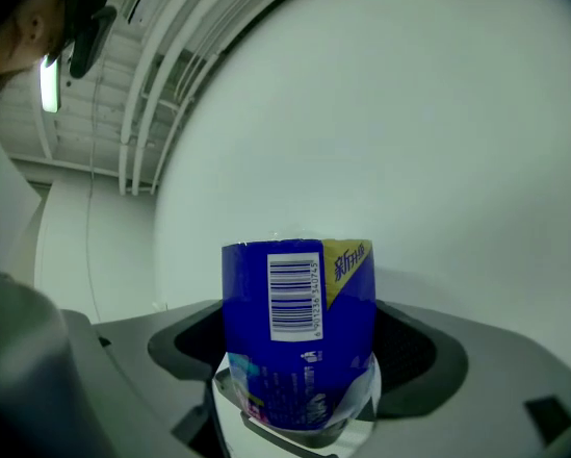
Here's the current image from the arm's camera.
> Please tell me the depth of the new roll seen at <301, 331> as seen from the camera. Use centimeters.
6.8 cm
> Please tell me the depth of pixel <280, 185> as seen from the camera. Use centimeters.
22.8 cm
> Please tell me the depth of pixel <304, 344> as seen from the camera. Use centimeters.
6.7 cm
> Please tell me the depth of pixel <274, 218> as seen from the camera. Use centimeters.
23.1 cm
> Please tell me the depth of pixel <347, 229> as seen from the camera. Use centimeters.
15.4 cm
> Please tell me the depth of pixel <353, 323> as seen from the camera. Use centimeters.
7.1 cm
